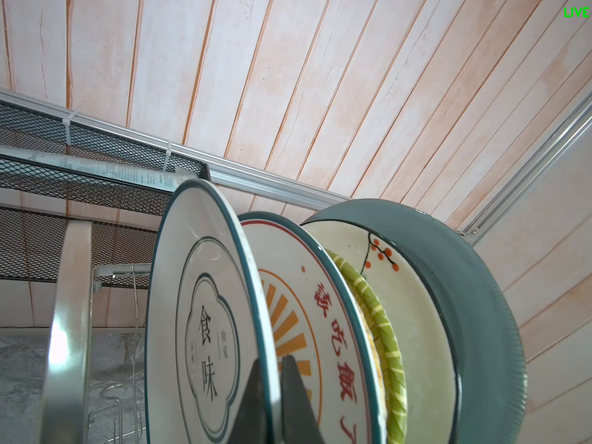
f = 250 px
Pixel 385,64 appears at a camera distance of four hundred twenty-nine millimetres.
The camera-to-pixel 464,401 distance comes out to one hundred sixty-three millimetres.
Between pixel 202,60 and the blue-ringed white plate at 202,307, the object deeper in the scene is pixel 202,60.
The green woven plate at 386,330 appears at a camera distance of one hundred fifty-one millimetres.
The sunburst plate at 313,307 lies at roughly one hundred thirty-six millimetres from the camera.
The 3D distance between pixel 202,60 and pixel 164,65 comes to forty-nine millimetres.
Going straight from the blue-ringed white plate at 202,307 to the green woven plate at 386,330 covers one hundred eleven millimetres.
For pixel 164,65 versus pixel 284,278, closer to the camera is pixel 284,278.
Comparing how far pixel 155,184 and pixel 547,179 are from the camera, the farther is pixel 547,179.
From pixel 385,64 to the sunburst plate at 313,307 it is four hundred thirty millimetres.
